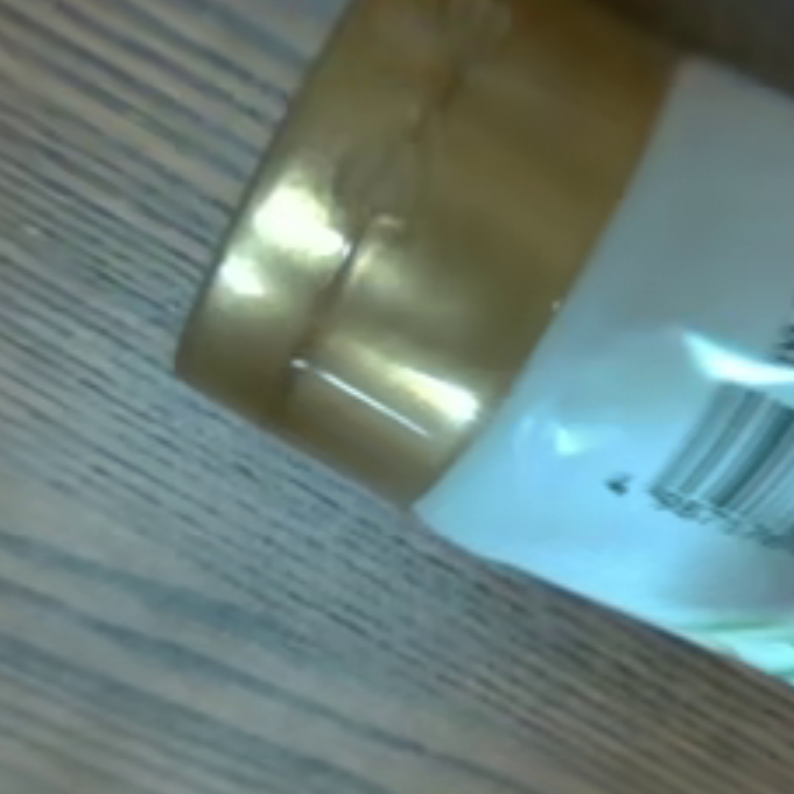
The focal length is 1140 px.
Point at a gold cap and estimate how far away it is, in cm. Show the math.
Position in the image: (445, 173)
Endpoints: (281, 133), (565, 291)
Apparent size = sqrt((565 - 281)^2 + (291 - 133)^2) = 325 px
Real size ≈ 2.7 cm
Depth = focal length * real size / apparent size = 1140 * 2.7 / 325 = 9.5 cm
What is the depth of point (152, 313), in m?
0.150
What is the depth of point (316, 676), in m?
0.175
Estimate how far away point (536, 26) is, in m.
0.095
